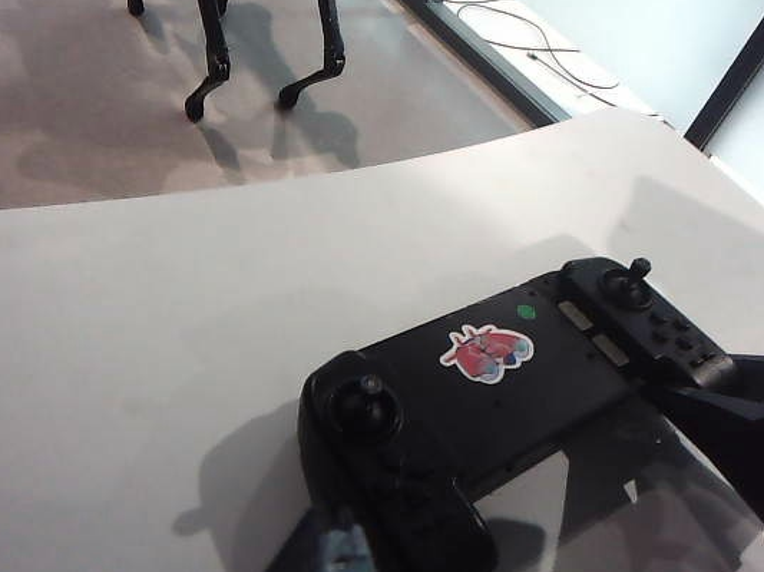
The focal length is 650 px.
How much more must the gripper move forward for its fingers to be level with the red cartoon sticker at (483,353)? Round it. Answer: ~20 cm
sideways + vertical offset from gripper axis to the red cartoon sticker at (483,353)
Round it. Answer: Right: 5 cm, down: 11 cm
